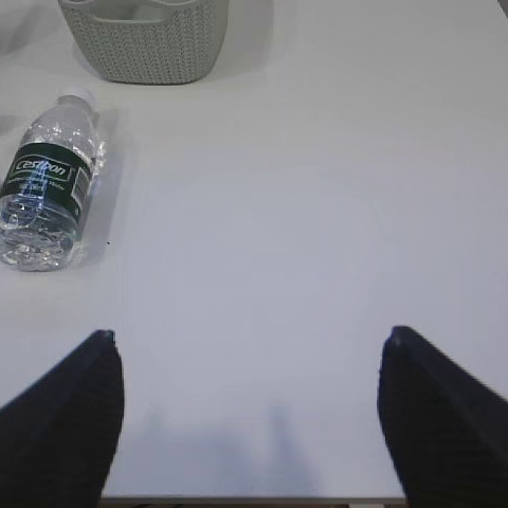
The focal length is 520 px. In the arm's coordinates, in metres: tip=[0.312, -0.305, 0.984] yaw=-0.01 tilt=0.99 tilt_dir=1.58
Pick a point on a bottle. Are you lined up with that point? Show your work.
Bottle: at (33, 222)
Spot straight below the gripper: (256, 477)
Error right in the picture: about -0.151 m
Error up in the picture: about 0.162 m
Picture right, in the arm's axes = (cos(yaw), sin(yaw)) = (cos(-0.01), sin(-0.01)) = (1.000, -0.010)
Picture up, in the arm's axes = (-sin(yaw), cos(yaw)) = (0.010, 1.000)
Move = error right * picture right + error up * picture up = -0.151 * (1.000, -0.010) + 0.162 * (0.010, 1.000) = (-0.149, 0.164) m
New position = tip + move = (0.312, -0.305) + (-0.149, 0.164) = (0.163, -0.141) m
Distance to move = sqrt((-0.149)^2 + 0.164^2) = 0.222 m
Lined up (within 0.02 m)? 0.222 >= 0.02, so no
